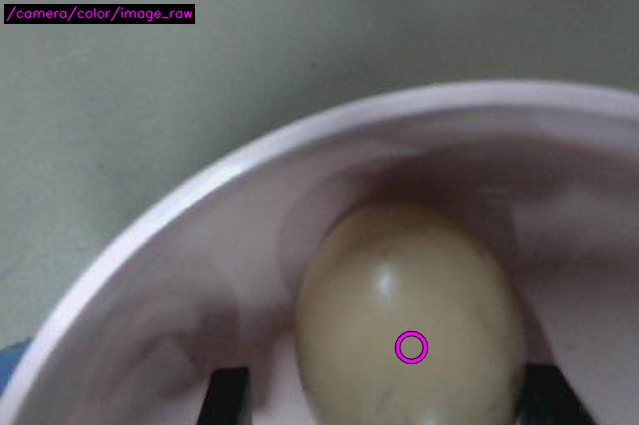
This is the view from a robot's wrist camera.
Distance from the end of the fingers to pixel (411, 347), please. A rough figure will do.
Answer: About 28 millimeters from pixel (411, 347).
